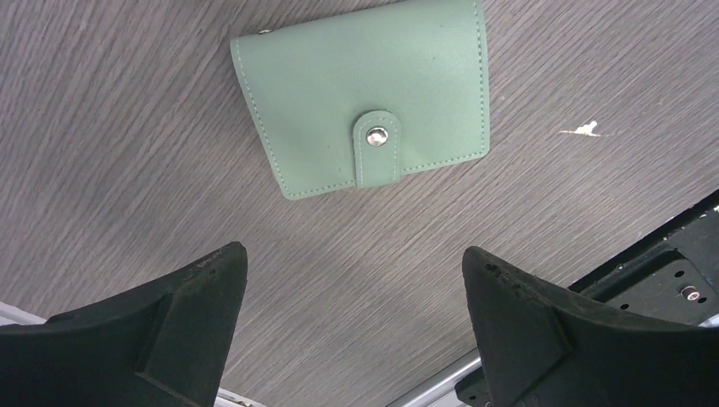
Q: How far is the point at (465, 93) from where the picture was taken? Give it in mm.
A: approx. 161 millimetres
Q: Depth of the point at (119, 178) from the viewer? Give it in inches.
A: approx. 7.6 inches
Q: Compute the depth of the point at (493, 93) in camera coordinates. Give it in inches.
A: approx. 7.2 inches
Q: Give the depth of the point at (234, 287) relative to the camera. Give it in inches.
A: approx. 5.2 inches
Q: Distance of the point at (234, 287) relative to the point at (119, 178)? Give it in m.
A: approx. 0.112 metres
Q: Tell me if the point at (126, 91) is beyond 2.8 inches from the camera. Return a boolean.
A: true
